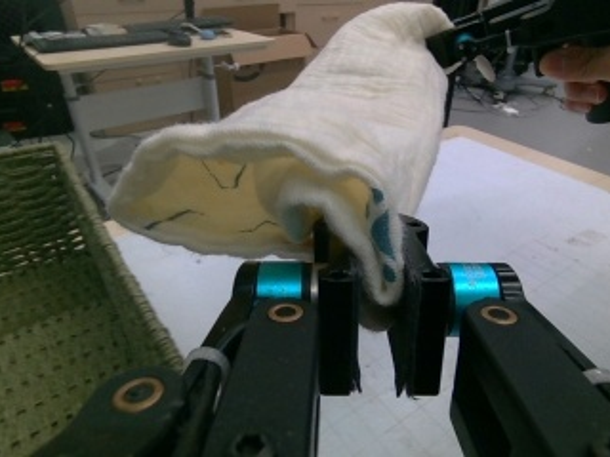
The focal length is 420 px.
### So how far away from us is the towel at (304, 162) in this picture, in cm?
9.8 cm

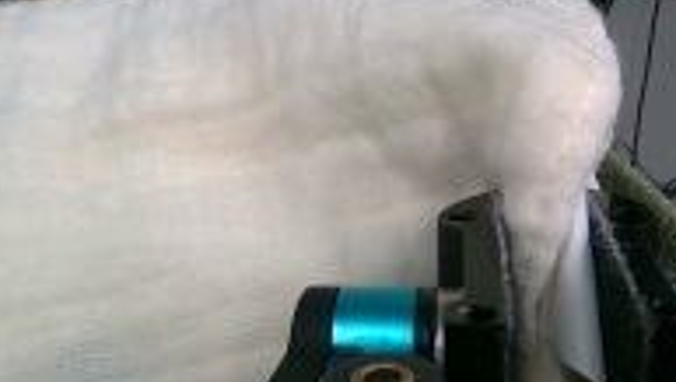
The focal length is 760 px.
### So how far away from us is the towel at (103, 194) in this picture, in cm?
13.8 cm

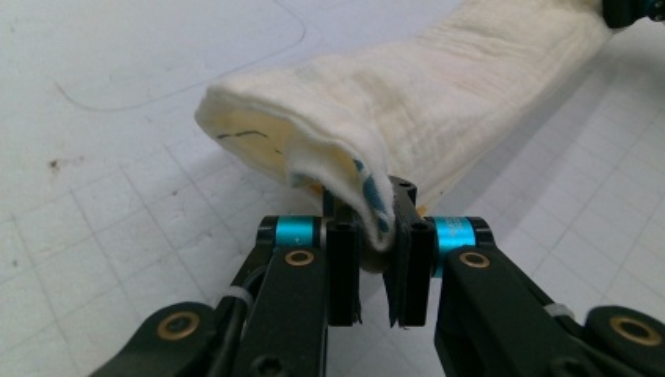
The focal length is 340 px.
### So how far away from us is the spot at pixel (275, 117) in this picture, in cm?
10.1 cm

